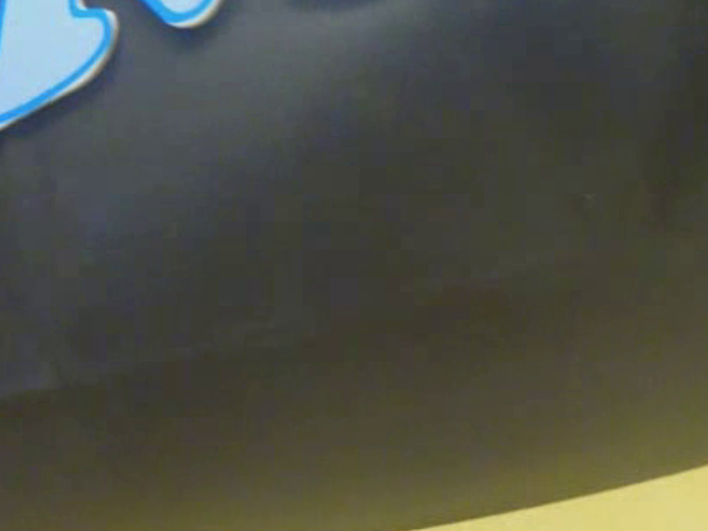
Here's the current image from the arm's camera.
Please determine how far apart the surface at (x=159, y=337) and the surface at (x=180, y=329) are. 0.015 m
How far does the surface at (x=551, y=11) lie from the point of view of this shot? 0.227 m
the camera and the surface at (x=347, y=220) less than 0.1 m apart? no
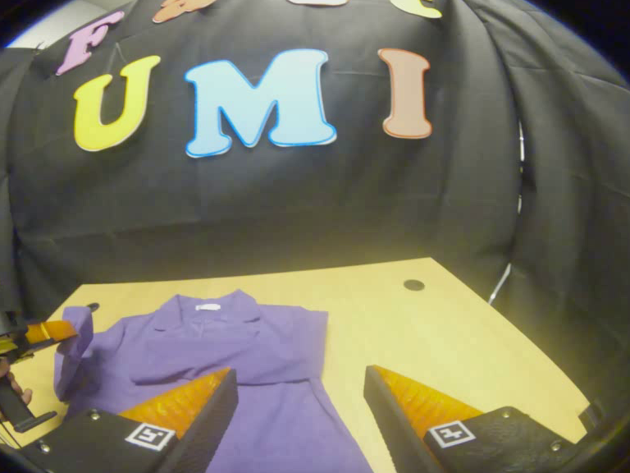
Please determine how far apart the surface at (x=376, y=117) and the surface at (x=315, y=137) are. 0.164 m
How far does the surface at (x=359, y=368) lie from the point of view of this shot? 0.350 m
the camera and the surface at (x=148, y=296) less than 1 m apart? yes
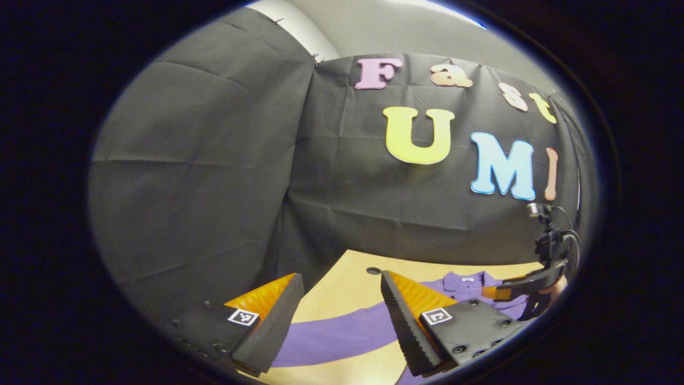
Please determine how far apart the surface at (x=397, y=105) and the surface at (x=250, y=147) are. 0.789 m
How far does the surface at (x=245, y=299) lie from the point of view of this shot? 0.084 m
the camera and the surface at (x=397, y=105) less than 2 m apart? yes
